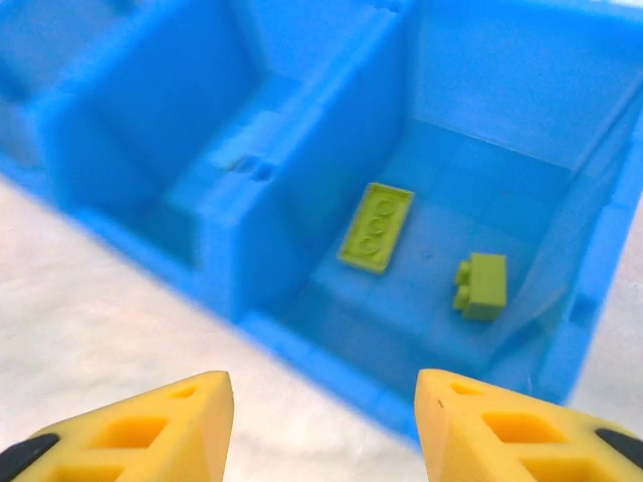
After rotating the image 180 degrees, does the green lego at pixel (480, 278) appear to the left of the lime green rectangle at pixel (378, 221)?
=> Yes
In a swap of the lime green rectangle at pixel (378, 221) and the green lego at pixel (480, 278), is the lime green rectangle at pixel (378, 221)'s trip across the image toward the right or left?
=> Right
